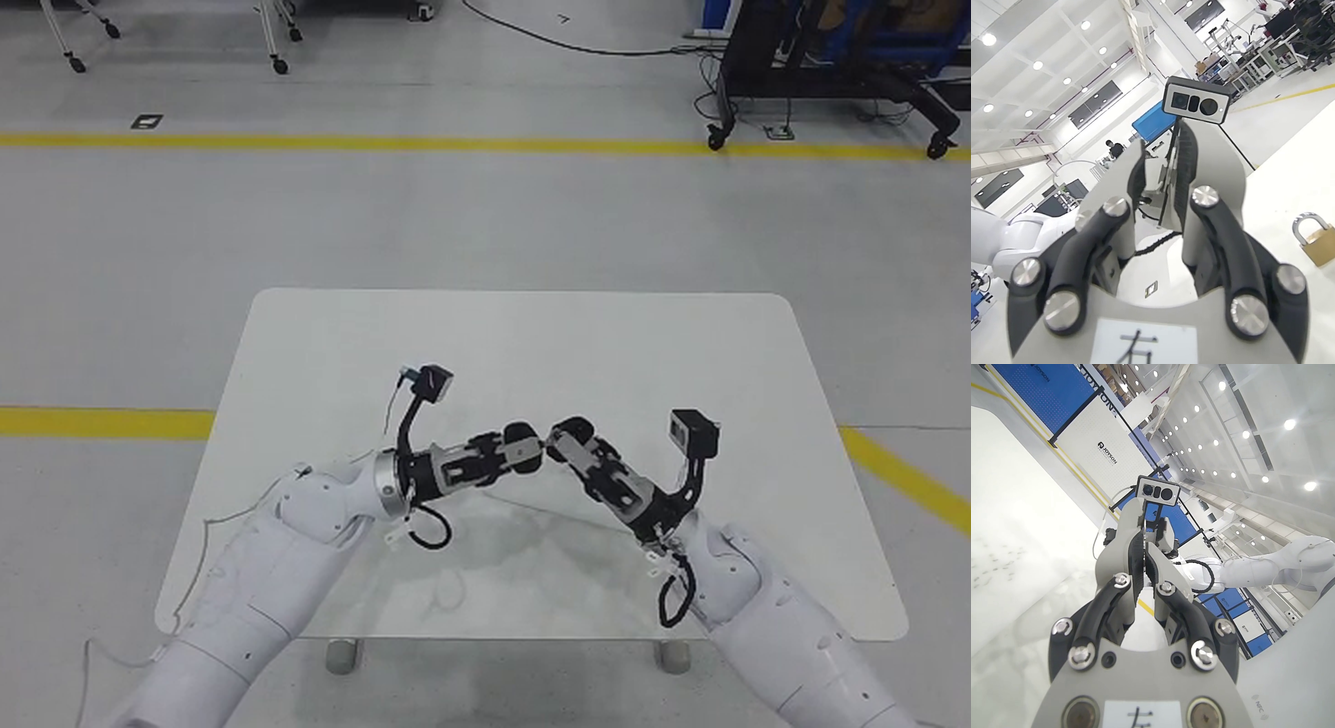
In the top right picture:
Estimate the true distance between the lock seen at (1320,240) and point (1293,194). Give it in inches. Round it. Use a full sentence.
The actual distance between the lock seen at (1320,240) and point (1293,194) is close to 7 inches.
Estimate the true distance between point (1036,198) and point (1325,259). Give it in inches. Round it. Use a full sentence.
The actual distance between point (1036,198) and point (1325,259) is close to 280 inches.
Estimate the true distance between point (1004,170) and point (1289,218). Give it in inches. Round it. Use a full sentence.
The actual distance between point (1004,170) and point (1289,218) is close to 285 inches.
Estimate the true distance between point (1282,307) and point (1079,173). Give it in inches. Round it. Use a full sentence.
The actual distance between point (1282,307) and point (1079,173) is close to 273 inches.
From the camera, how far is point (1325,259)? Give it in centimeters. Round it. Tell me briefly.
Point (1325,259) lies at roughly 30 centimeters from the camera.
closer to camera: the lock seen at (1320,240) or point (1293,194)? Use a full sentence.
Measured from the camera, the closer of the lock seen at (1320,240) and point (1293,194) is the lock seen at (1320,240).
